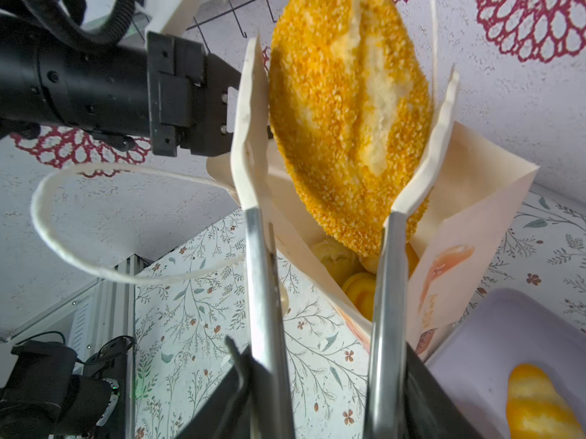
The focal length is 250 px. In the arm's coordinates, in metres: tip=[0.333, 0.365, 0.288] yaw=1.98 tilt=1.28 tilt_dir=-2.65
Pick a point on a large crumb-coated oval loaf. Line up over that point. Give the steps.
Large crumb-coated oval loaf: pixel (346, 113)
Going straight down, the gripper lands at: (391, 438)
Gap right in the picture ≈ 0.023 m, ignoring height (the point only appears left of the landing spot because of the viewpoint)
Gap up in the picture ≈ 0.081 m
Picture right, in the arm's axes = (cos(yaw), sin(yaw)) = (cos(1.98), sin(1.98)) = (-0.398, 0.917)
Picture up, in the arm's axes = (-sin(yaw), cos(yaw)) = (-0.917, -0.398)
Move = gap right × picture right + gap up × picture up = 0.023 × (-0.398, 0.917) + 0.081 × (-0.917, -0.398) = (-0.083, -0.011) m
Goal = tip + move = (0.333, 0.365) + (-0.083, -0.011) = (0.250, 0.354) m
Distance to move = √((-0.083)² + (-0.011)²) = 0.084 m
Lined up before the move (within 0.02 m)? 0.084 ≥ 0.02, so no
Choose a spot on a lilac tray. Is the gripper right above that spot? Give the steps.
Lilac tray: pixel (551, 342)
Going straight down, the gripper lands at: (391, 438)
Gap right in the picture ≈ 0.200 m
Gap up in the picture ≈ 0.075 m
Picture right, in the arm's axes = (cos(yaw), sin(yaw)) = (cos(1.98), sin(1.98)) = (-0.398, 0.917)
Picture up, in the arm's axes = (-sin(yaw), cos(yaw)) = (-0.917, -0.398)
Move = gap right × picture right + gap up × picture up = 0.200 × (-0.398, 0.917) + 0.075 × (-0.917, -0.398) = (-0.148, 0.154) m
Goal = tip + move = (0.333, 0.365) + (-0.148, 0.154) = (0.185, 0.519) m
Distance to move = √((-0.148)² + 0.154²) = 0.214 m
Lined up (within 0.02 m)? 0.214 ≥ 0.02, so no
